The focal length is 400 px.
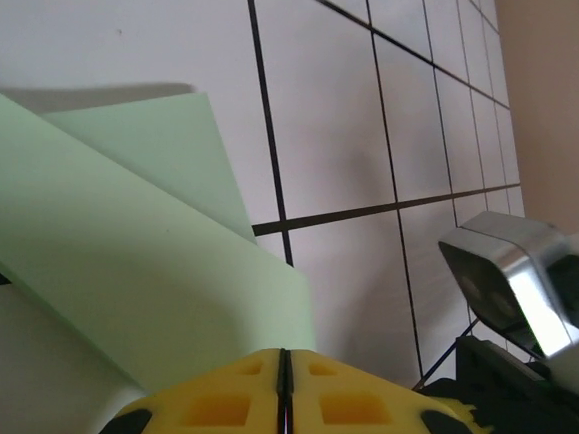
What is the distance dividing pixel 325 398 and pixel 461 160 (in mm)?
307

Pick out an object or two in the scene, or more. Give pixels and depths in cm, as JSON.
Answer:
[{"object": "paper", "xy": [132, 261], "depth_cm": 9.6}]

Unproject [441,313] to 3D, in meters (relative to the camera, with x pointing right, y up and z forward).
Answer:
(0.099, -0.063, 0.257)

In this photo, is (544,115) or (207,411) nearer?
(207,411)

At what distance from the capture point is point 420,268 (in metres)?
0.240

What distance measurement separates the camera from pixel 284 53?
158mm

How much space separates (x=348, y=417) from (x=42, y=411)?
6.3 centimetres

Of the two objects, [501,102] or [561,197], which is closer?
[501,102]

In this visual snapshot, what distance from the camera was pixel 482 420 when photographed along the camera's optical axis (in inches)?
5.40

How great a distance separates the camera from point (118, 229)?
95 mm

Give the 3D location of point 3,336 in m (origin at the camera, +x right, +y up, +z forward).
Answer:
(-0.057, -0.024, 0.076)

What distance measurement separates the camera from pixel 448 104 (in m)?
0.320

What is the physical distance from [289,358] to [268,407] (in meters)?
0.020

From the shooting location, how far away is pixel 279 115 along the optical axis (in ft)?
0.495

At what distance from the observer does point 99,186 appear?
92 mm

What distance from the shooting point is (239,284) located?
0.123m

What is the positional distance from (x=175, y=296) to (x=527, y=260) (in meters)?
0.102

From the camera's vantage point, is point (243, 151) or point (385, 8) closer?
point (243, 151)
